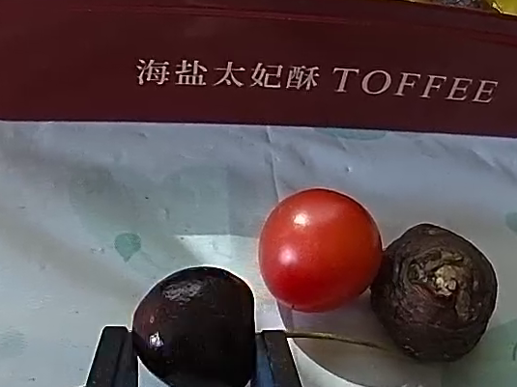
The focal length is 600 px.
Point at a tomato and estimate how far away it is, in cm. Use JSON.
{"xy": [319, 245], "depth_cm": 13.7}
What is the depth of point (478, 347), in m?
0.145
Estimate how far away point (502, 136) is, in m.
0.201
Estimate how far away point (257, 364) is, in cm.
11.1
